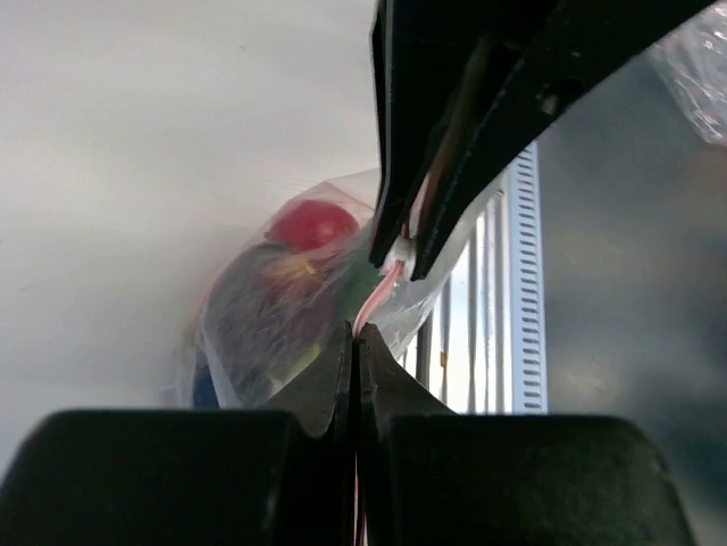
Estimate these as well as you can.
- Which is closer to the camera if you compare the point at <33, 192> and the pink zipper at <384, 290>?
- The pink zipper at <384, 290>.
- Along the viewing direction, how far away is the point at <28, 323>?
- 0.358 m.
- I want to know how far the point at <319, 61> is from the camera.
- 0.501 m.
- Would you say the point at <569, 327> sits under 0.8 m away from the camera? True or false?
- True.
